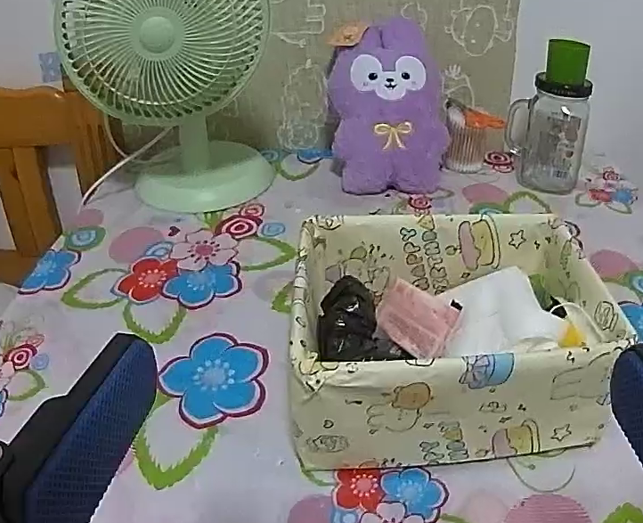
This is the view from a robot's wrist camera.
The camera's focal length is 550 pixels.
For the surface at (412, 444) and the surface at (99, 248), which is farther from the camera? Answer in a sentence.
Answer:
Of the surface at (412, 444) and the surface at (99, 248), the one farther from the camera is the surface at (99, 248).
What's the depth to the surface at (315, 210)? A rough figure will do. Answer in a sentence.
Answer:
Judging by eye, the surface at (315, 210) is 61 centimeters from the camera.
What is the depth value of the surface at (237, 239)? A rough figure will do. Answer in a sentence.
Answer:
In this image, the depth of the surface at (237, 239) is roughly 56 centimeters.
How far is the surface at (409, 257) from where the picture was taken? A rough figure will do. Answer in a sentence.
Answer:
The distance from the camera to the surface at (409, 257) is 41 centimeters.
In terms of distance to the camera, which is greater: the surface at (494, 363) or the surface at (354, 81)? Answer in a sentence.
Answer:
Looking at the surface at (494, 363) and the surface at (354, 81), the one further back is the surface at (354, 81).
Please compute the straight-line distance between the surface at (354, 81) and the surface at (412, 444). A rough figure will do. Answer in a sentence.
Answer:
The direct distance between the surface at (354, 81) and the surface at (412, 444) works out to 45 centimeters.
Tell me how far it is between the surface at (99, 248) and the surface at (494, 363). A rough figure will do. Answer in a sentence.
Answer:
The surface at (99, 248) and the surface at (494, 363) are 43 centimeters apart.
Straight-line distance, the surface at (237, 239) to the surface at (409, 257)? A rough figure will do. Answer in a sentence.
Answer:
The distance of the surface at (237, 239) from the surface at (409, 257) is about 22 centimeters.
